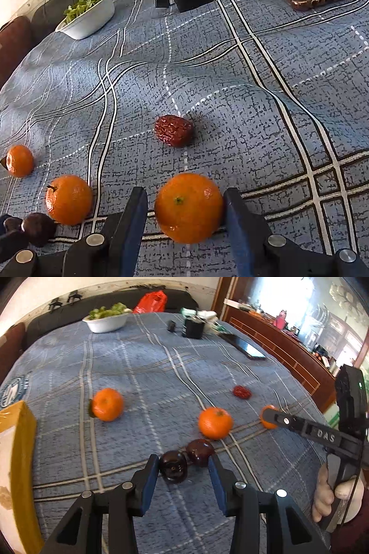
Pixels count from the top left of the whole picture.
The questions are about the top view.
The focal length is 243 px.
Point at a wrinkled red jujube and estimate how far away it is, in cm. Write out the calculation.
Location: (174, 130)
Edges: (169, 145), (179, 116)
Size in the image = sqrt((179 - 169)^2 + (145 - 116)^2) = 31 px
Physical size: about 2.0 cm
Distance from the camera = focal length * physical size / size in the image = 243 * 2.0 / 31 = 15.7 cm
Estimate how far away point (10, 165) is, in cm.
21.8
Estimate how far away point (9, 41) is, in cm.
134.3
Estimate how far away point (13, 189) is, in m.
0.231
